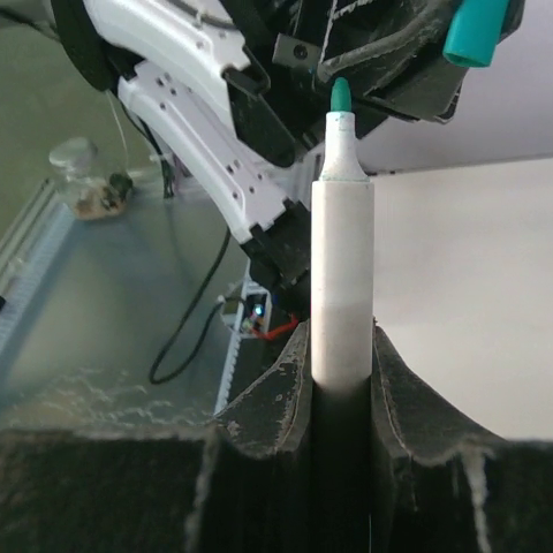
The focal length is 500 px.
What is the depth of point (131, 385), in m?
0.596
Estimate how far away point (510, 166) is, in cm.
74.3
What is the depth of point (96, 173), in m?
0.795
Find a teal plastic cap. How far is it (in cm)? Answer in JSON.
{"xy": [471, 35], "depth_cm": 12.5}
